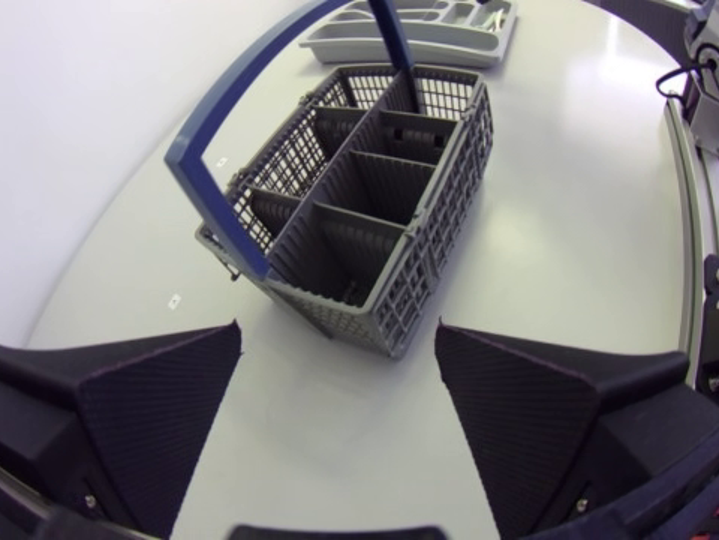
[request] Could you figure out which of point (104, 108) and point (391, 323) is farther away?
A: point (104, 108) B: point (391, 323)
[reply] A: point (104, 108)
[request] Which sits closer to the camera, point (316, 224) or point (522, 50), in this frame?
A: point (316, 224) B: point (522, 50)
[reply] A: point (316, 224)
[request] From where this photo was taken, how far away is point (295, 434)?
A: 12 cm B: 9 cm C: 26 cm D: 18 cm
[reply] C: 26 cm
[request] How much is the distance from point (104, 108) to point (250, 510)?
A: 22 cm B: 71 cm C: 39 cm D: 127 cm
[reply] B: 71 cm
